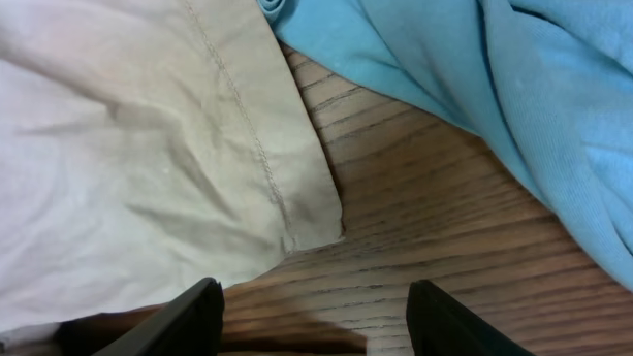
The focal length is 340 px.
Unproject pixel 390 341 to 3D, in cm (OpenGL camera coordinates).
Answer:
(3.9, -8.5, -17.5)

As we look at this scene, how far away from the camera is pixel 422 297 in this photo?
84mm

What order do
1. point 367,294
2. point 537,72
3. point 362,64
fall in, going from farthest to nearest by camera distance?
point 367,294, point 362,64, point 537,72

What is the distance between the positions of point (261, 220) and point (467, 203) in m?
0.098

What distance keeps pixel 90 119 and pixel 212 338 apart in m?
0.142

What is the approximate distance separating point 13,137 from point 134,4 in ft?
0.327

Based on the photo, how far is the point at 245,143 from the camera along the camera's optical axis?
162mm

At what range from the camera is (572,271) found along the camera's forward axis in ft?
0.503

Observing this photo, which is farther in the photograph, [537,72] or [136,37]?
[136,37]

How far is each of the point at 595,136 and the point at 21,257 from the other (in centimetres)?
29.1

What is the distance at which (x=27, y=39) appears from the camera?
6.78 inches

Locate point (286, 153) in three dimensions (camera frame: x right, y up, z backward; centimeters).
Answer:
(-1.4, 1.2, -15.8)

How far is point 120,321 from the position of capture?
0.200 metres

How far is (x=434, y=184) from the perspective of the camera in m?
0.157

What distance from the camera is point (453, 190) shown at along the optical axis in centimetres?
15.6

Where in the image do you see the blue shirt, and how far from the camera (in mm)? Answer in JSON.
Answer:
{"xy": [482, 84], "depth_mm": 123}

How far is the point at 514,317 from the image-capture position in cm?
16.2

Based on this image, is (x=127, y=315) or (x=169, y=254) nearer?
(x=169, y=254)
